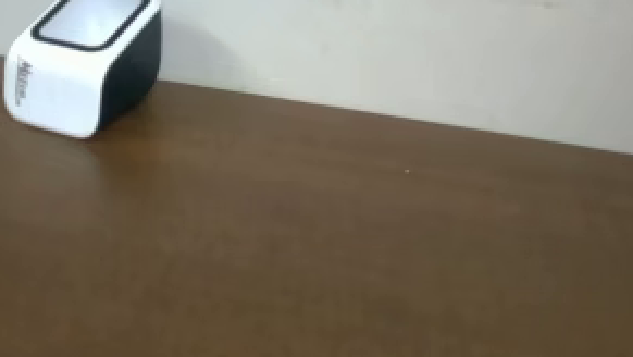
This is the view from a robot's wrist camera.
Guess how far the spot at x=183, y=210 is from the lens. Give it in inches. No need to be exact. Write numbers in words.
eighteen inches
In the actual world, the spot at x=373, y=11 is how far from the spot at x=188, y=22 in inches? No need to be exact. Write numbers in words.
six inches
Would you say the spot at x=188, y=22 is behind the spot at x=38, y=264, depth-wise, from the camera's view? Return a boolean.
true
